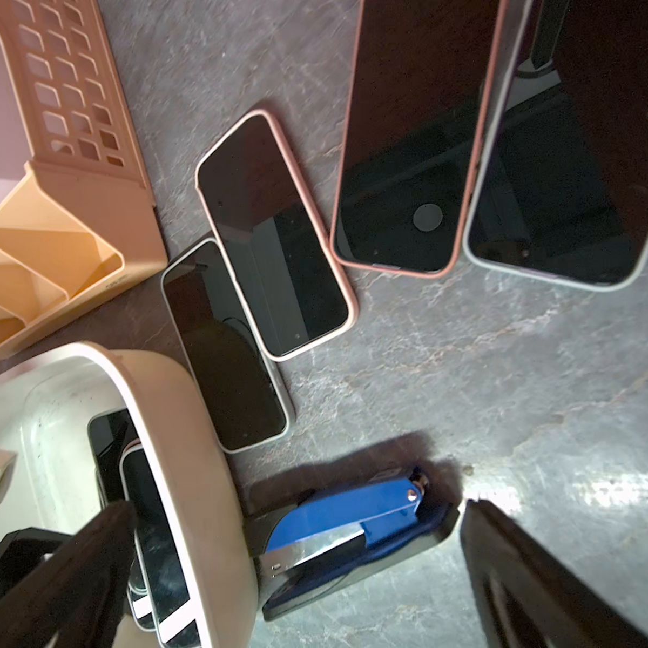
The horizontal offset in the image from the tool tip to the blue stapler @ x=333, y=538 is 2.5 centimetres right.
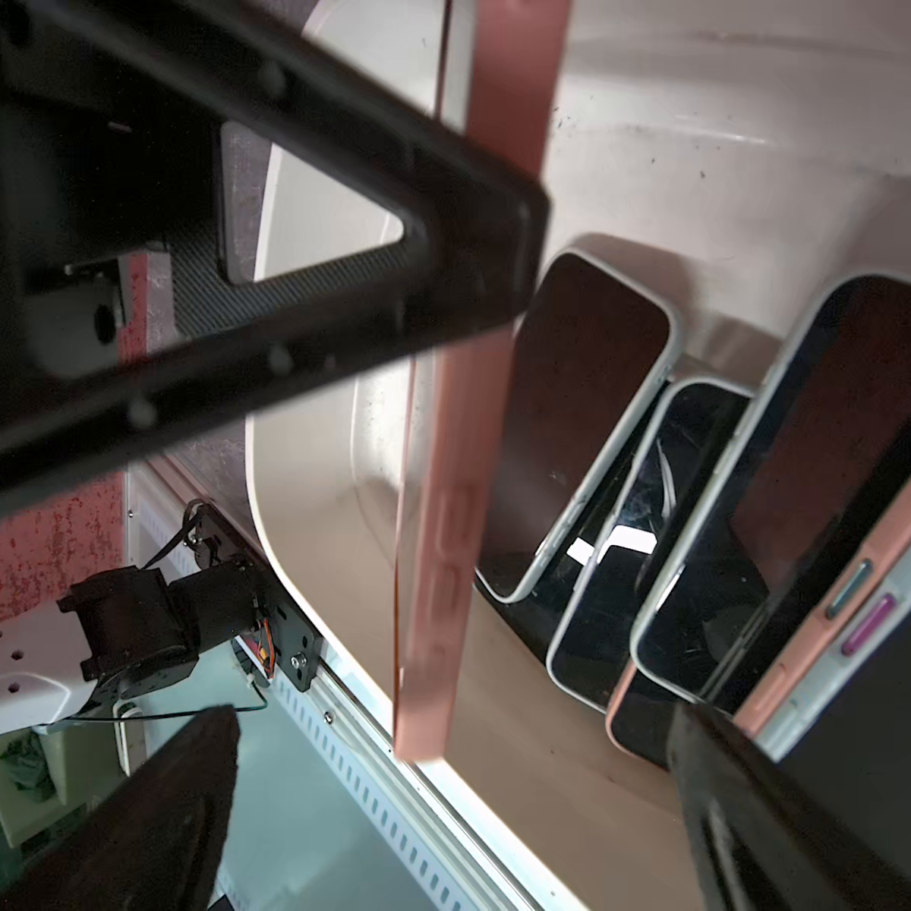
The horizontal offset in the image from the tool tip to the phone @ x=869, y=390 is 12.6 centimetres right.
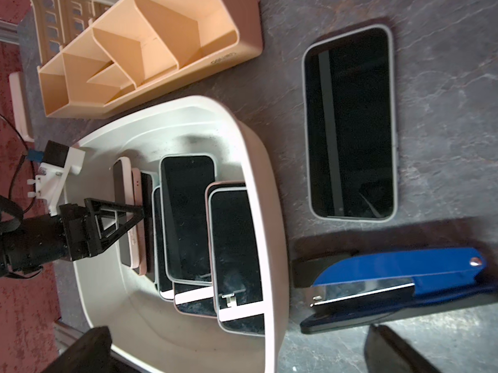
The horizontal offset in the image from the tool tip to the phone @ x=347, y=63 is 9.4 centimetres right.
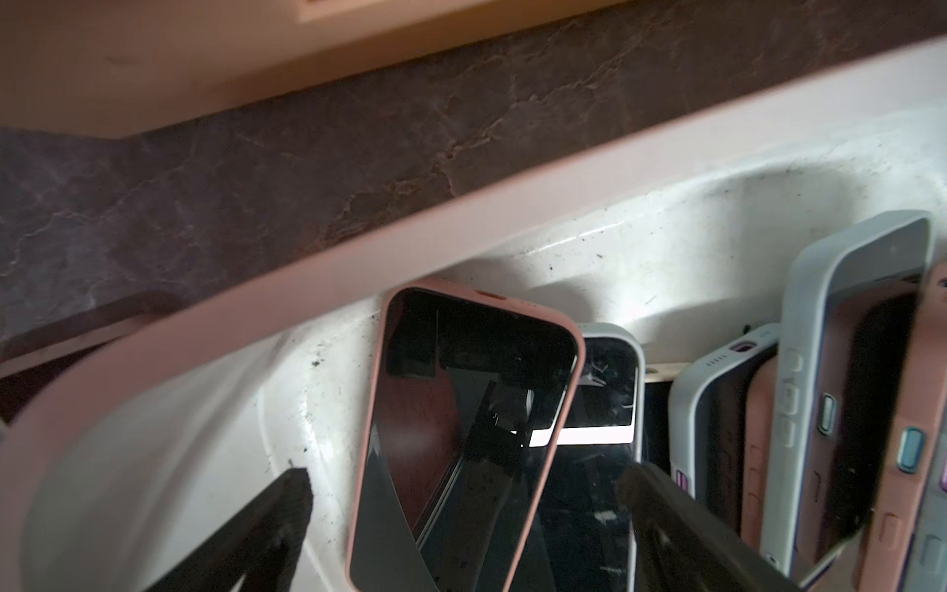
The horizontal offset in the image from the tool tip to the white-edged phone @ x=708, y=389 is 8.9 centimetres right.
